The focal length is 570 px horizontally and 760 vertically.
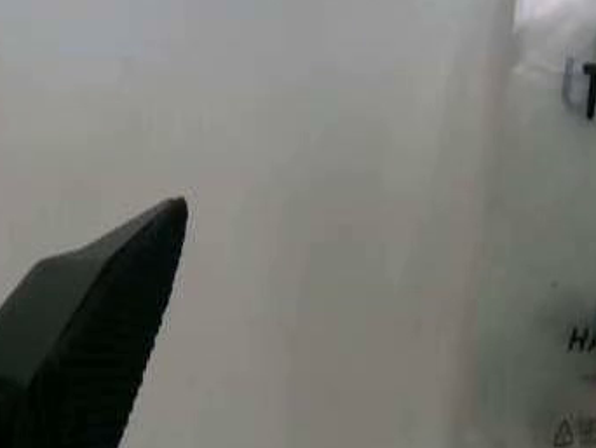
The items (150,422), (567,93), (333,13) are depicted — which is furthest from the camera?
(150,422)

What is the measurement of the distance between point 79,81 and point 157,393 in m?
0.227

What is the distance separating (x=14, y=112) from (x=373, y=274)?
0.328 m

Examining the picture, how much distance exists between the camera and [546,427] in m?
0.426

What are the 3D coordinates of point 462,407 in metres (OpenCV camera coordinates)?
(0.159, 0.132, 0.529)

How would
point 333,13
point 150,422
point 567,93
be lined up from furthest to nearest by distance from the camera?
point 150,422, point 333,13, point 567,93

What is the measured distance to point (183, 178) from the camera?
0.508 metres

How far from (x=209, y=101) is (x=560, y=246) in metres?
0.295

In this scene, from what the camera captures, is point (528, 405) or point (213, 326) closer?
point (528, 405)

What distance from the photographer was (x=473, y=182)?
47.7 centimetres

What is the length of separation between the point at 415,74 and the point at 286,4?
0.113 m

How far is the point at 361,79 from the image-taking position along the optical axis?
18.44 inches

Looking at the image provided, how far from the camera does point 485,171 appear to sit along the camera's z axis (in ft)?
1.551

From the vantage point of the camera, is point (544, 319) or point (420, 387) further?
point (420, 387)

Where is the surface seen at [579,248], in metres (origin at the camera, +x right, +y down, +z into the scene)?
(0.212, 0.014, 0.404)

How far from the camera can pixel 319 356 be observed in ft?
1.754

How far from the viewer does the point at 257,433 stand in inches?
22.15

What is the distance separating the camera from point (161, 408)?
1.867 feet

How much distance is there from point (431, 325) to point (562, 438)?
13.4cm

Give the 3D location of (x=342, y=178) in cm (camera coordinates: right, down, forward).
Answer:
(4.0, -2.9, 49.0)

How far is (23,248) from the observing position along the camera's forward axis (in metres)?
0.544

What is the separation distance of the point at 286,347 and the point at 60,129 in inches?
9.63
